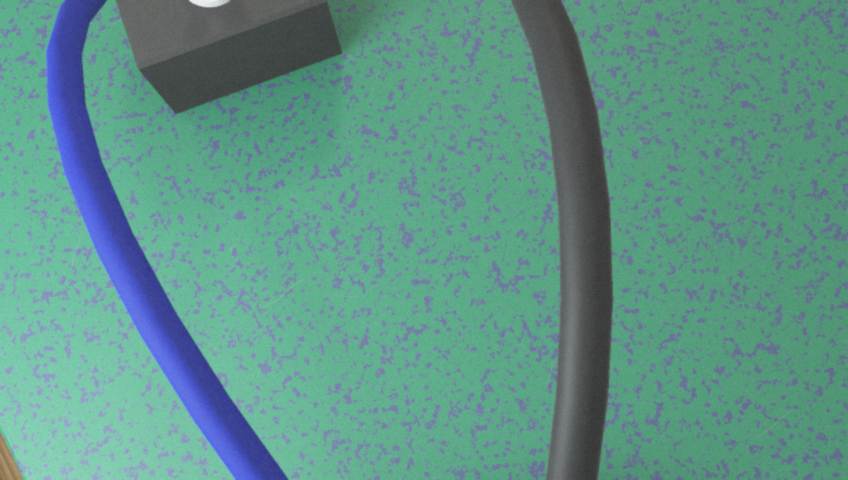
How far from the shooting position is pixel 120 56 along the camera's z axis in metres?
0.523

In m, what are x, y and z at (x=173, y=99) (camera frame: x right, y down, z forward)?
(-0.119, -0.067, 0.497)

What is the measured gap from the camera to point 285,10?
0.456 m

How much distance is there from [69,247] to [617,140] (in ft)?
0.881

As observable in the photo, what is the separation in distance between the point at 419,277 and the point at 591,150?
0.291m

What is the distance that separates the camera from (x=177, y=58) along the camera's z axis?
0.458 meters

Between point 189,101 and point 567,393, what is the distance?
0.347 m

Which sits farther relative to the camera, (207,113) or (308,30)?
(207,113)

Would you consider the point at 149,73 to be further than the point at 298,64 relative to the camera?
No

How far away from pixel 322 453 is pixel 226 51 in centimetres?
18.7

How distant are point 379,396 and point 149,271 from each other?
25.3 cm

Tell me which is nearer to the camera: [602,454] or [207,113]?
[602,454]

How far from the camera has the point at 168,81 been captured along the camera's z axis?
47.7cm

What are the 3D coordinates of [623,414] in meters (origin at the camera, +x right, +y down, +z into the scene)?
(0.091, 0.080, 0.479)

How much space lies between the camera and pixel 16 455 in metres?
0.485

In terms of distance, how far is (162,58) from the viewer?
45.5cm

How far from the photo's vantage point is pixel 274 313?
0.494m

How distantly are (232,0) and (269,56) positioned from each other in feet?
0.128

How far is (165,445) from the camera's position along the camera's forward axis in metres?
0.483

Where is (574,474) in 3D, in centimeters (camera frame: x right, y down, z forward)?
(3.0, 4.6, 20.6)

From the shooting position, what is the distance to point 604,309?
0.203m
